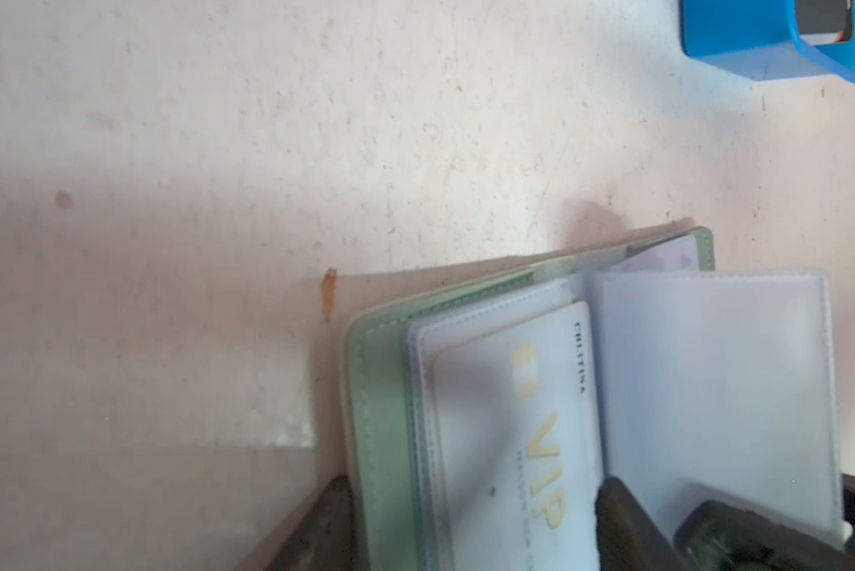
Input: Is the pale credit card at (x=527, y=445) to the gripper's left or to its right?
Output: Right.
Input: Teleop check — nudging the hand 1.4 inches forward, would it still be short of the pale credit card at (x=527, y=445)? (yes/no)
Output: No.
